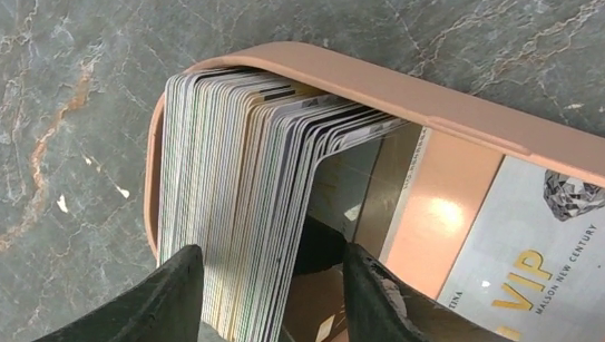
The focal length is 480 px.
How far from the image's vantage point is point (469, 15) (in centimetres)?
15.1

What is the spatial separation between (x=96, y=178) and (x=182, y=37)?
9.3 cm

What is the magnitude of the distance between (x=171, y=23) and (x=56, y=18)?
61mm

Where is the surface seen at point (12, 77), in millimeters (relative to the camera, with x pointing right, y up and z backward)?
(-144, 47, -233)

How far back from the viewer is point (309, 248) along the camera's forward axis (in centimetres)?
13.8

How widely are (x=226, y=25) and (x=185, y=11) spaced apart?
1.8 cm

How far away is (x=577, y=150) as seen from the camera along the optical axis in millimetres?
126

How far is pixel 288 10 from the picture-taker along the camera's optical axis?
6.71 inches

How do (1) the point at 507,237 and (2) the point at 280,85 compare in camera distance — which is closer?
(2) the point at 280,85

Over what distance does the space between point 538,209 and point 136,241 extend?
7.26 inches

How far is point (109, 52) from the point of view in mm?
205

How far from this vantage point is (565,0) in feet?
0.461

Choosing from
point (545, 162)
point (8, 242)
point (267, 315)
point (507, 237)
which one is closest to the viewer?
point (545, 162)

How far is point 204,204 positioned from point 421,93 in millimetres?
71

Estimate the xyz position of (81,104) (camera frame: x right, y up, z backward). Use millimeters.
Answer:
(-104, 31, -222)

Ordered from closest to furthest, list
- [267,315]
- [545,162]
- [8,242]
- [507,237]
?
[545,162] < [267,315] < [507,237] < [8,242]

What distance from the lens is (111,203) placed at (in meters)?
0.240

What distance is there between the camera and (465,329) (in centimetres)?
8.3

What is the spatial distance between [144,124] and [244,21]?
0.069 meters

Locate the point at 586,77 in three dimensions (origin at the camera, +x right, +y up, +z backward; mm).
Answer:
(83, 27, -145)

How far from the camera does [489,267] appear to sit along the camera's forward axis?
17.2cm

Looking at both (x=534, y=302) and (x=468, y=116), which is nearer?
(x=468, y=116)

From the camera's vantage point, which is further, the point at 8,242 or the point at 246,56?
the point at 8,242
